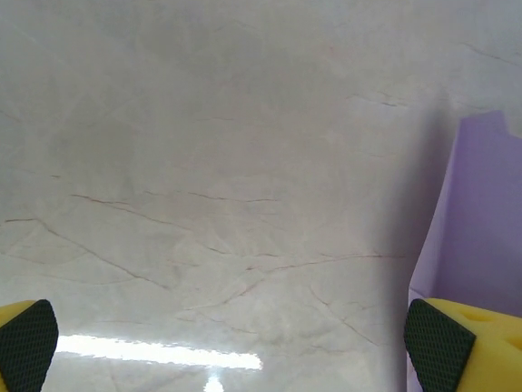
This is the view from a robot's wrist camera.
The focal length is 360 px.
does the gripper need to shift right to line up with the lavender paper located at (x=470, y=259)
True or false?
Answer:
True.
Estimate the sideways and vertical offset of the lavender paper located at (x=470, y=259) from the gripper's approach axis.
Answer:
Right: 0.148 m; down: 0.063 m.
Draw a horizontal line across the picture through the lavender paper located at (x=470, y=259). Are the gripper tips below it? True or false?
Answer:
True.
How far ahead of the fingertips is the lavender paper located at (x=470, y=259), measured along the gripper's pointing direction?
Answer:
Around 0.104 m.
